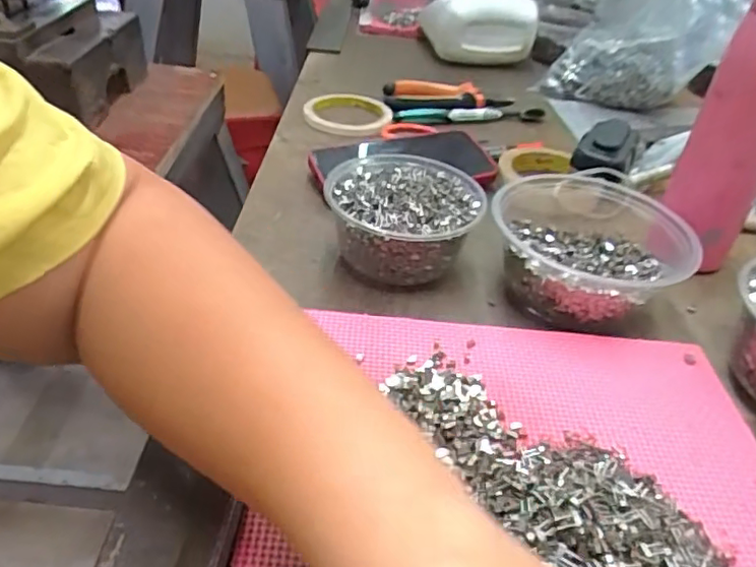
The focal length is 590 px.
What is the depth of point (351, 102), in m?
0.66
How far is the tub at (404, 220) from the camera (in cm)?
44.2
